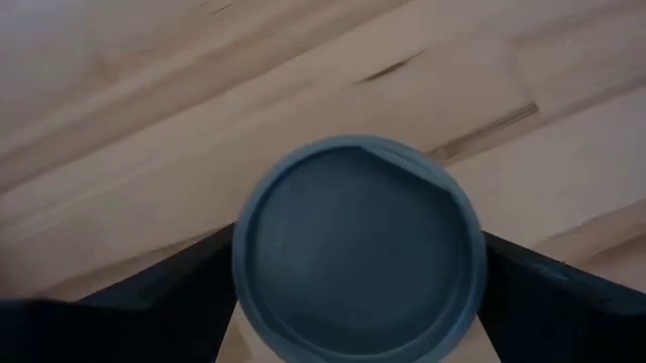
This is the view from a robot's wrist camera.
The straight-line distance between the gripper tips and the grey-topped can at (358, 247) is 2 centimeters.
